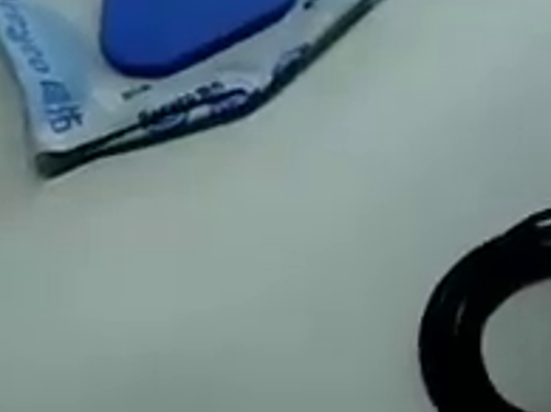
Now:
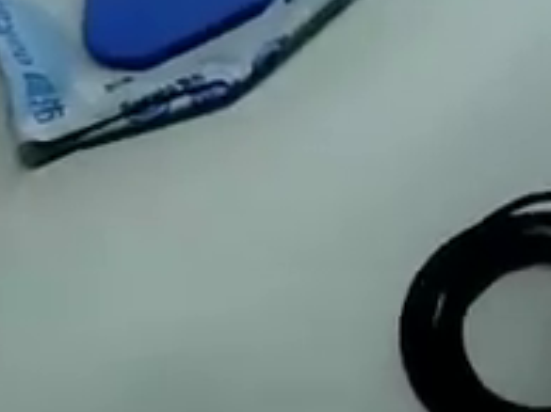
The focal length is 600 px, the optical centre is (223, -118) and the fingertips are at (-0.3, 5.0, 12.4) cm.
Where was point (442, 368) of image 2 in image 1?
[460, 379]
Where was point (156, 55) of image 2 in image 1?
[175, 62]
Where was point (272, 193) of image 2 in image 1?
[292, 204]
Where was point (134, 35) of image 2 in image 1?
[151, 42]
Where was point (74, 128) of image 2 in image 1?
[92, 137]
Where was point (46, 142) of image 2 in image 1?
[63, 152]
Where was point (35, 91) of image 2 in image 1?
[51, 99]
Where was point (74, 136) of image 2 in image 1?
[92, 146]
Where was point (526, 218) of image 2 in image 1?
[546, 230]
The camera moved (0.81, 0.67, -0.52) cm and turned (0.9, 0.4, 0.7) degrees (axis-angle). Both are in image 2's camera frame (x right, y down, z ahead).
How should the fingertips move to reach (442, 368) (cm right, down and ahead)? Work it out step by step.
In image 1: (460, 379)
Lens distortion: too large to triangulate
Estimated depth ≈ 15.3 cm
Right of the camera ≈ 8.0 cm
Down from the camera ≈ 17.7 cm
Offset = (right, down, depth) − fingertips = (8.0, 17.7, 15.3) − (-0.3, 5.0, 12.4) = (8.3, 12.7, 2.9) cm
Between the fingers? no
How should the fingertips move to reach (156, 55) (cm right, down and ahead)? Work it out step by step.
In image 1: (175, 62)
Lens distortion: small
Corrected for the turn = (175, 62) rotated by (-0.9, -0.4, -0.7) degrees = (173, 73)
Shift in y = 73 − 55 = 18 px
Pixels from centre = 73 − (-118) = 191 px
Depth = (focal length × move down − pixels from centre × move ahead) ÷ shift = (600 × 0.67 − 191 × (-0.52)) ÷ 18 = (402 − (-99.32)) ÷ 18 = 501.32 ÷ 18 = 27.9 cm
Right of the camera ≈ -3.2 cm
Down from the camera ≈ 8.3 cm
Offset = (right, down, depth) − fingertips = (-3.2, 8.3, 27.9) − (-0.3, 5.0, 12.4) = (-2.9, 3.3, 15.5) cm
Between the fingers? no
